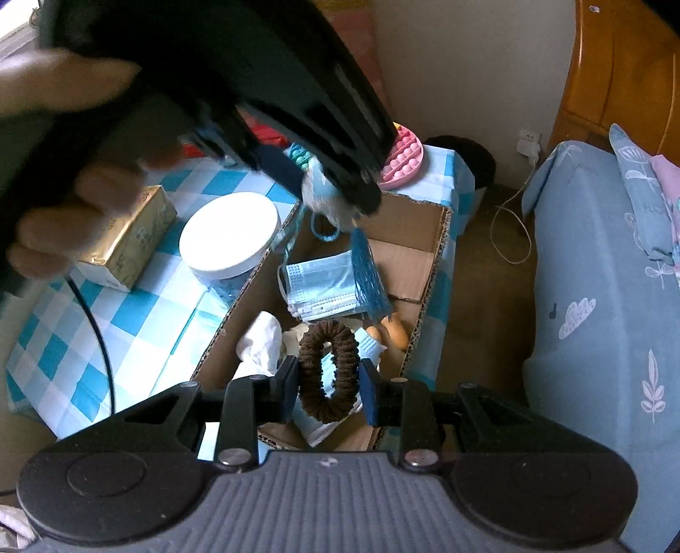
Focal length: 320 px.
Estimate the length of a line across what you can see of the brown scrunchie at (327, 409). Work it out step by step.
Actual size: about 4.8 cm
Edges: (328, 320), (330, 422)
Size in pixels = sqrt((330 - 328)^2 + (422 - 320)^2) = 102 px
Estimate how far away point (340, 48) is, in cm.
6.7
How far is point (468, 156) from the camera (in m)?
0.918
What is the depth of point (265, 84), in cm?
7.5
